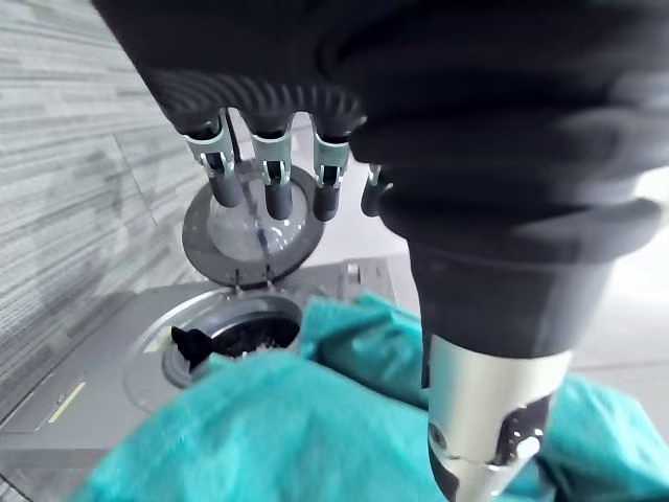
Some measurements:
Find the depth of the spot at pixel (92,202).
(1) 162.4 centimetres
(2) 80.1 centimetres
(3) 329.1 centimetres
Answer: 2
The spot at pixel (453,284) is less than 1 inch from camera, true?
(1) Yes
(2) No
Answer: 2
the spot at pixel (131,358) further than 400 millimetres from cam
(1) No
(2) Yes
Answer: 2
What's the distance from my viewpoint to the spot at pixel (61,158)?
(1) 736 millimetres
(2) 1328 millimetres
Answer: 1
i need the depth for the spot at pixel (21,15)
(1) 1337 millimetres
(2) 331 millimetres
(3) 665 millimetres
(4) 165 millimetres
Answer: 3
